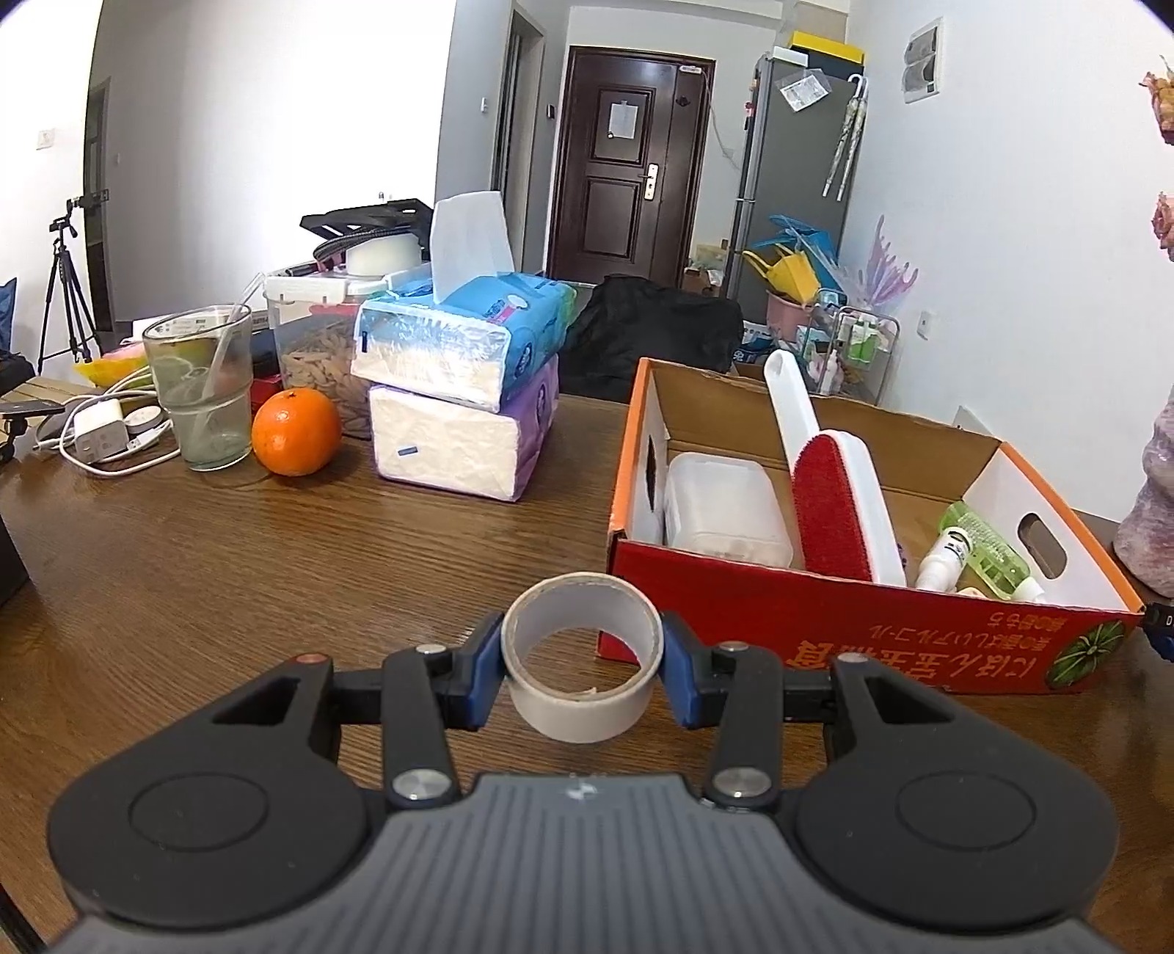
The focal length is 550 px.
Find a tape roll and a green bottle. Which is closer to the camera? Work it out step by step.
Tape roll: pixel (577, 601), depth ≈ 15.0 cm
Green bottle: pixel (1000, 568), depth ≈ 30.3 cm
Compare the depths: 15.0 < 30.3
Closer: tape roll
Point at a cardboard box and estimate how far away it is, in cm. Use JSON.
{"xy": [960, 643], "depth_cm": 21.2}
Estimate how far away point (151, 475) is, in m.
0.324
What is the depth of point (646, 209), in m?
4.110
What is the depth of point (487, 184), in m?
2.906
